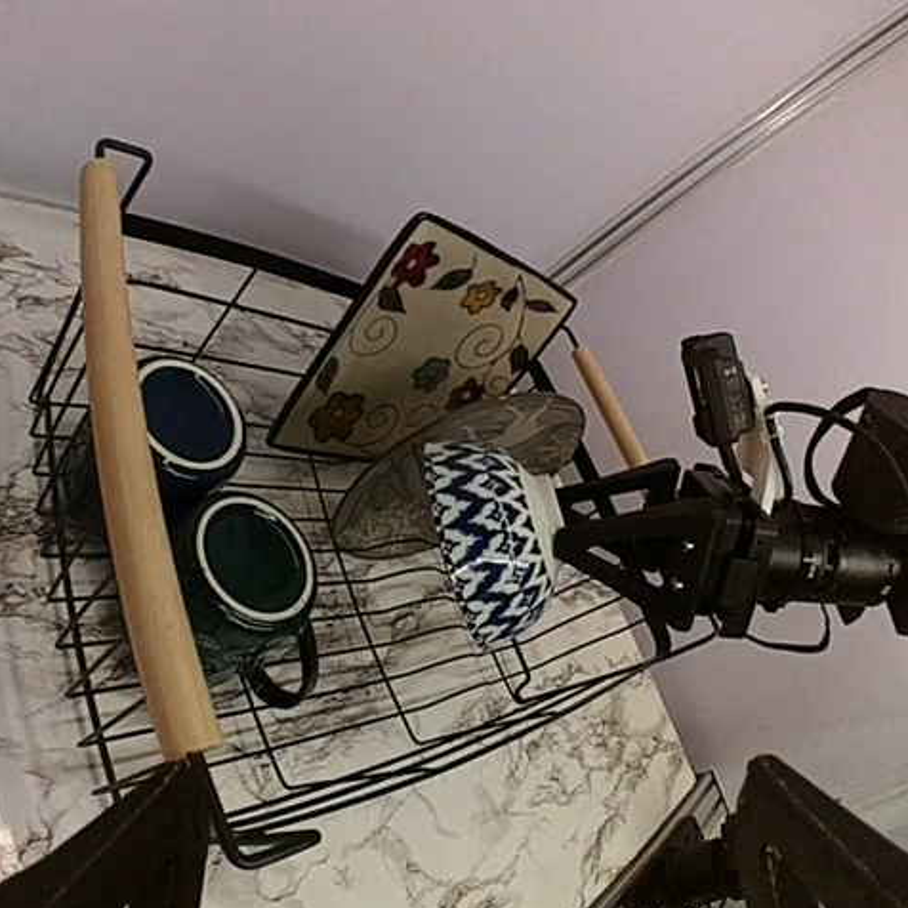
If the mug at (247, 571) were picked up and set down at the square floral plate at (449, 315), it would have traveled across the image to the right.
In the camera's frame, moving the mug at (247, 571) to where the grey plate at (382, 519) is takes 42 mm to the right, 11 mm up and 202 mm forward.
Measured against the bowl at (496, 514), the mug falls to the left in the image.
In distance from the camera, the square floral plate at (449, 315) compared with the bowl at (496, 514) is farther.
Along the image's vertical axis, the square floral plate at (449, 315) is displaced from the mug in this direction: up.
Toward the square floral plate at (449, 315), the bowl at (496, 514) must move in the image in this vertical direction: up.
